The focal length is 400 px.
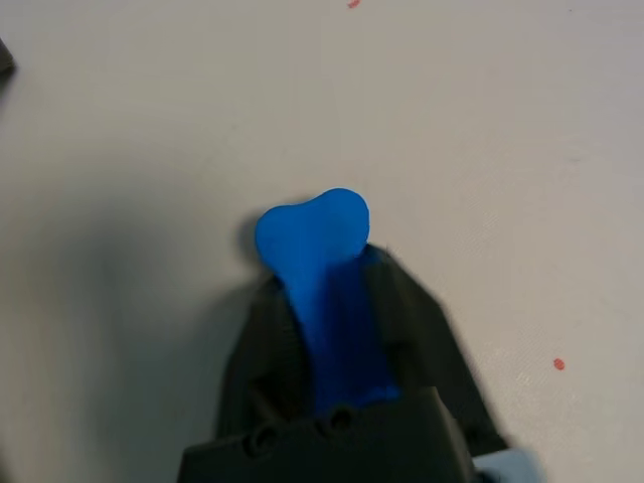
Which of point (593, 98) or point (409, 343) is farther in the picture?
point (593, 98)

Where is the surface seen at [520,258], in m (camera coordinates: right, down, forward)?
(0.081, 0.007, 0.157)

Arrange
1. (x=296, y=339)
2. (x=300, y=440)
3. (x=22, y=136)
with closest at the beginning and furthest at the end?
(x=300, y=440), (x=296, y=339), (x=22, y=136)

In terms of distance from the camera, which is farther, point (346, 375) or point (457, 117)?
point (457, 117)

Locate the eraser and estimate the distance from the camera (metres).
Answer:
(317, 243), 0.127 metres

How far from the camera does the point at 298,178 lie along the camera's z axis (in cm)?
15.3

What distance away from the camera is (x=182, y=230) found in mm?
146

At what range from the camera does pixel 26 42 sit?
15.2cm

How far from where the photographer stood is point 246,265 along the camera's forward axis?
147mm

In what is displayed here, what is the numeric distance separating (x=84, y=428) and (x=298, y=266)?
0.304 ft

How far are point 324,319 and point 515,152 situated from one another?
11.1cm

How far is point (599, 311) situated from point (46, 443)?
208mm

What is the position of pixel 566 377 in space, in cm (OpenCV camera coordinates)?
(9.5, 5.2, 14.9)

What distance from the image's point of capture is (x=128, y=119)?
0.496 feet

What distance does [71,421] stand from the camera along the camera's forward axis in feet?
0.438

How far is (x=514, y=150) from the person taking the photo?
166 mm

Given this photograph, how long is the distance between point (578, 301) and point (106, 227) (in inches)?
7.22

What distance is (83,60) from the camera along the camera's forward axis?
0.503 feet
